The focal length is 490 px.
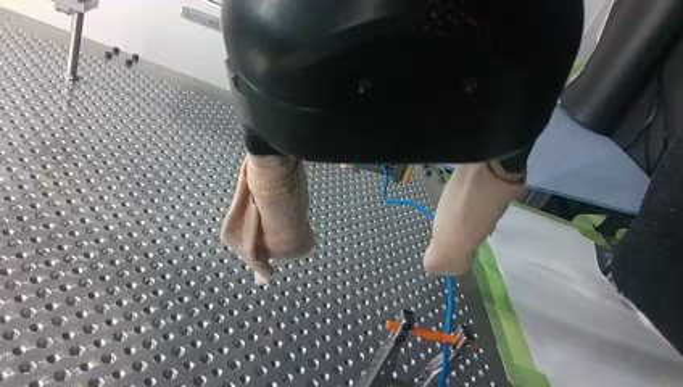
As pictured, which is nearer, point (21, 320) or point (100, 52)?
point (21, 320)

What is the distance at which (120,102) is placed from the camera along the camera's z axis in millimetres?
623

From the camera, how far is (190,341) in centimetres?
35.7

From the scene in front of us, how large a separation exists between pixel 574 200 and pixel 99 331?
0.849 metres

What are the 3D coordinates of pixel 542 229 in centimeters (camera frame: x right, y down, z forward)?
(33.1, 3.6, 83.3)

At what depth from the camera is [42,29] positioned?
2.337ft

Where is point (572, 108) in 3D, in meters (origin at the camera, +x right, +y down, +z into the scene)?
(0.588, -0.260, 1.281)

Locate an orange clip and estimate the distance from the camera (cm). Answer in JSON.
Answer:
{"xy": [422, 332], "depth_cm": 20.4}

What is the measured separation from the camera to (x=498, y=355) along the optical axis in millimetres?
484

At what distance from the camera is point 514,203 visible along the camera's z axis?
0.881 meters

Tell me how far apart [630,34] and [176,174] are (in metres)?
1.124

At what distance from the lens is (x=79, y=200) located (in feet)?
1.435

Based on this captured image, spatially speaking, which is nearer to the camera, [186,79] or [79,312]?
[79,312]

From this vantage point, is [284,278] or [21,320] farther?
[284,278]

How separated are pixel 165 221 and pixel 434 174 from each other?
1.627 feet

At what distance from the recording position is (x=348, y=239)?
1.826 feet

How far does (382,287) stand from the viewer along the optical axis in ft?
1.644

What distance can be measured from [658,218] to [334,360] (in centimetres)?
63.6
